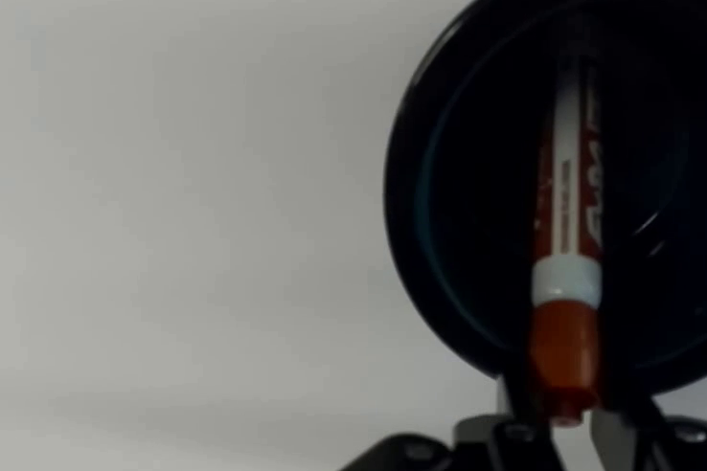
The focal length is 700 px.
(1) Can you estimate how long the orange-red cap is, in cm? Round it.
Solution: 3cm
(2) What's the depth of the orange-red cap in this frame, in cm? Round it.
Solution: 16cm
